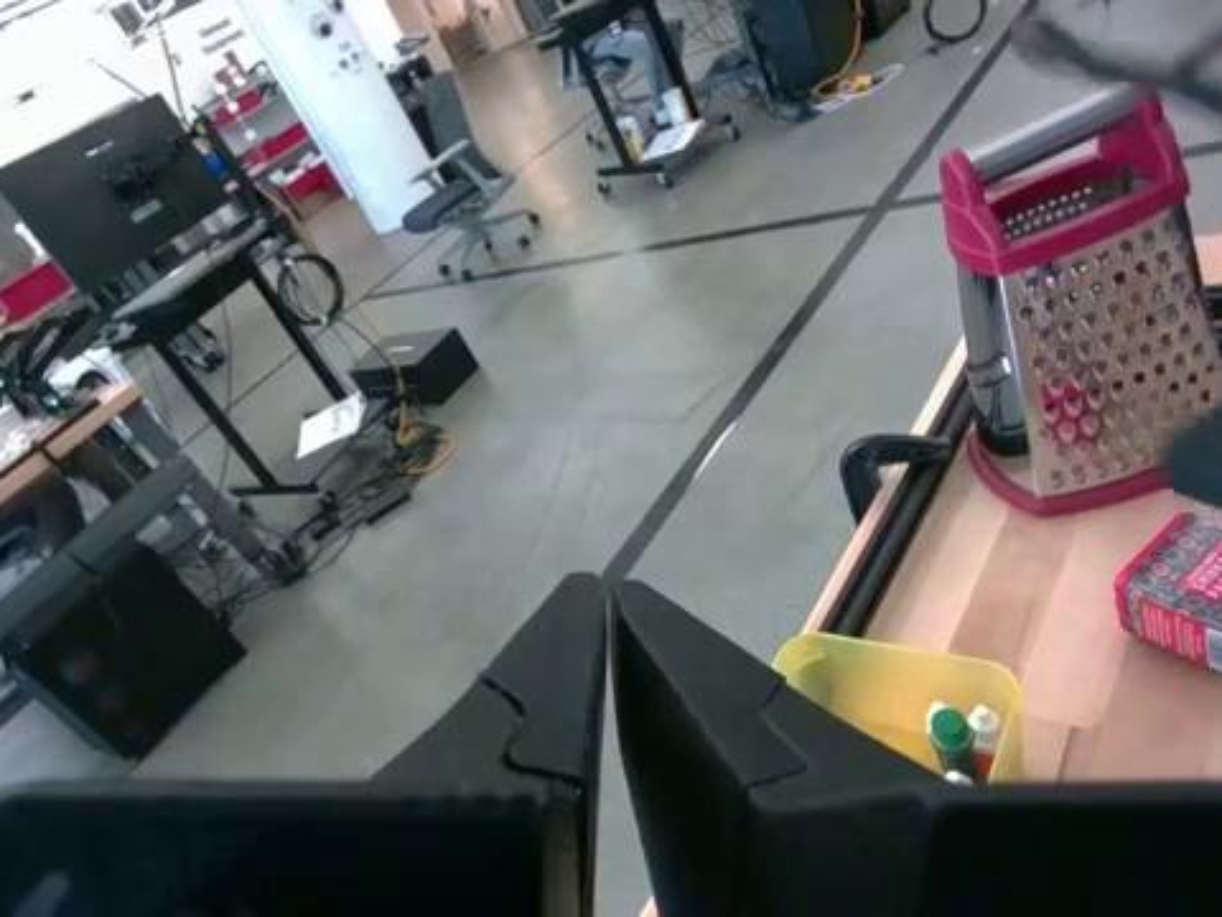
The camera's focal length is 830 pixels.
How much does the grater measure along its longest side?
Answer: 244 millimetres end to end.
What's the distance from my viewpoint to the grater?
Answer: The depth is 487 millimetres.
